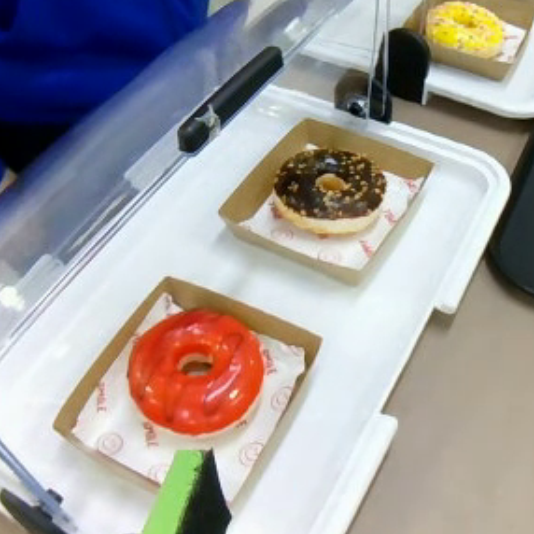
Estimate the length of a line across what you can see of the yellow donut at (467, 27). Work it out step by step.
Physical size ~ 9.0 cm
Edge pixels: (428, 15), (502, 39)
Size in the image = sqrt((502 - 428)**2 + (39 - 15)**2) = 78 px
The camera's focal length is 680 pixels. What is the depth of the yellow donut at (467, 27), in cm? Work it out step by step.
Distance = focal length * physical size / size in the image = 680 * 9.0 / 78 = 78.5 cm
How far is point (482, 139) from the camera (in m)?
0.66
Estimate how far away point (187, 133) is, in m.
0.34
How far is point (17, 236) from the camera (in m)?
0.31
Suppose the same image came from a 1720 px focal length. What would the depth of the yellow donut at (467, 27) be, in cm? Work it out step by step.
Distance = focal length * physical size / size in the image = 1720 * 9.0 / 78 = 198.5 cm
